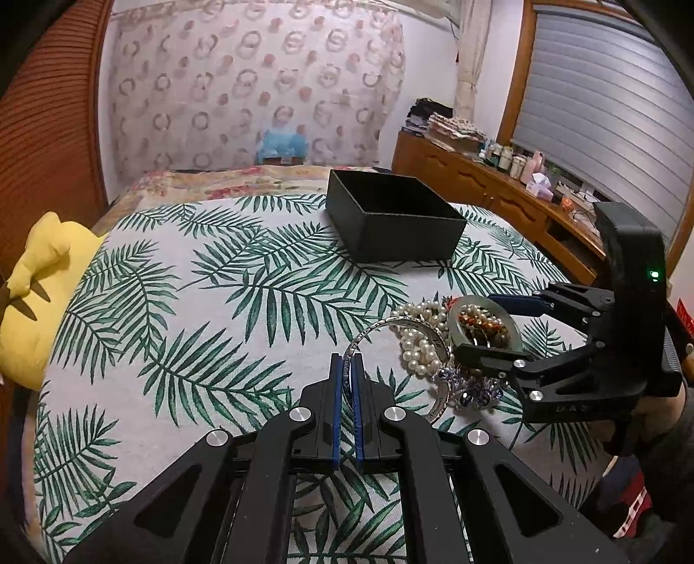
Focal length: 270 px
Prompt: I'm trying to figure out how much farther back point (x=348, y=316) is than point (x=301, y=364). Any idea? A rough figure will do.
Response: 4 centimeters

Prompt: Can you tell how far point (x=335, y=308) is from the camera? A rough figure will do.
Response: 22 centimeters

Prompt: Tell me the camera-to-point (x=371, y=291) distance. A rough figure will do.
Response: 24 centimeters

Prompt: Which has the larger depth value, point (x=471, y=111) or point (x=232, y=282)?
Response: point (x=471, y=111)

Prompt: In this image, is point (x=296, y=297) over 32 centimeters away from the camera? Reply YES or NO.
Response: NO

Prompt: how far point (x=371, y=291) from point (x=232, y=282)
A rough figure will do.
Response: 13 centimeters

